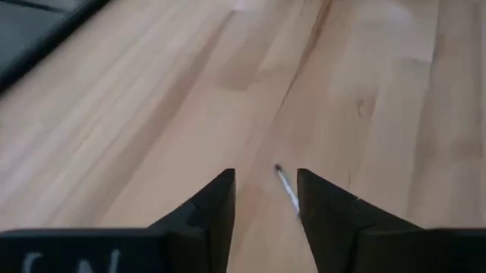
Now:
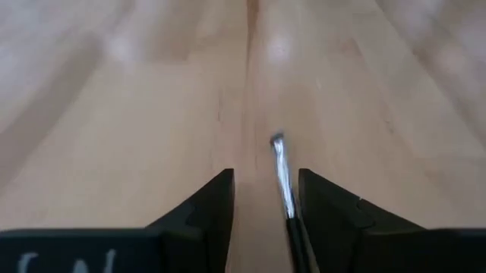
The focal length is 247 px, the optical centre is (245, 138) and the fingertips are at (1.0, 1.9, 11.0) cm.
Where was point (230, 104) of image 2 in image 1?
[258, 134]
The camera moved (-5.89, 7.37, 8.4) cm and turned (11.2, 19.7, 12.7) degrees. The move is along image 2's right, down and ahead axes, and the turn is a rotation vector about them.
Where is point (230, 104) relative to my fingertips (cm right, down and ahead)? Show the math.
Match in image 1: (258, 134)
Lens distortion: small
Corrected for the turn = (258, 134) rotated by (-11.2, -19.7, -12.7) degrees = (175, 191)
Shift in y = 191 − 104 = 87 px
Pixels from centre = 191 − 138 = 53 px
Depth = (focal length × move down − pixels from centre × move ahead) / shift = (247 × 7.37 − 53 × 8.4) / 87 = (1820.39 − 445.2) / 87 = 1375.19 / 87 = 15.8 cm
Right of the camera = (x − centre x) × depth / focal length = (230 − 245) × 15.8 / 247 = -1.0 cm
Down from the camera = (y − centre y) × depth / focal length = (104 − 138) × 15.8 / 247 = -2.2 cm
From the fingertips = (right, down, depth) − fingertips = (-1.0, -2.2, 15.8) − (1.0, 1.9, 11.0) = (-2.0, -4.1, 4.8) cm
Would closing now pinch that exact spot? no
